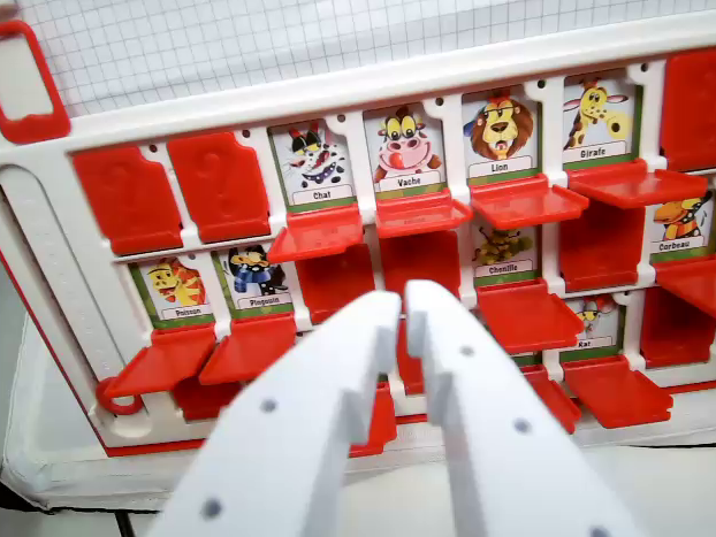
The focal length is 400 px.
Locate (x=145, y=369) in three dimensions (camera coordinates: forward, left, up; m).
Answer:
(0.142, 0.074, -0.035)

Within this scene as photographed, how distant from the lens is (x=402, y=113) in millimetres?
132

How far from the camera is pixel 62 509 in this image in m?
0.199

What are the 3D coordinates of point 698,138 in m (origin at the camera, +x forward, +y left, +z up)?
(0.128, -0.111, 0.043)

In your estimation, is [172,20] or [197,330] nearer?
[172,20]

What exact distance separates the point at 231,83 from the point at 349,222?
5.8 cm

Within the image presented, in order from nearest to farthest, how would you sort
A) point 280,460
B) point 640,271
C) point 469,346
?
point 280,460, point 469,346, point 640,271

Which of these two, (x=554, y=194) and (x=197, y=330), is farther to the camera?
(x=197, y=330)

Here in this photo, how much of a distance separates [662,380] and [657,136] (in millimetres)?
100

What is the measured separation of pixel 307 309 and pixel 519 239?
0.278 ft

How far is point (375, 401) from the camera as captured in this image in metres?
0.167

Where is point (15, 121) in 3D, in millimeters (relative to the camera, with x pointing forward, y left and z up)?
(128, 111, 48)

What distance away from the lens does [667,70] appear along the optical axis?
0.121 metres

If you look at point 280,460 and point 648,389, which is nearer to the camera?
point 280,460

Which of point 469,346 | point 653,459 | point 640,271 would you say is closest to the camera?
point 469,346

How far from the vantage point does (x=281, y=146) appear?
135 mm

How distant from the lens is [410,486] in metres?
0.185

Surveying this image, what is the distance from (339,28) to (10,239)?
13.7 centimetres

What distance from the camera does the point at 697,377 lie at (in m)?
0.165

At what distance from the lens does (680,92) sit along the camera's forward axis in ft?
0.404

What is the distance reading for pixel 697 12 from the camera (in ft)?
0.378

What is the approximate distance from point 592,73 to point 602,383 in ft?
0.371

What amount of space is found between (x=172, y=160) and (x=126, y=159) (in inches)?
0.60
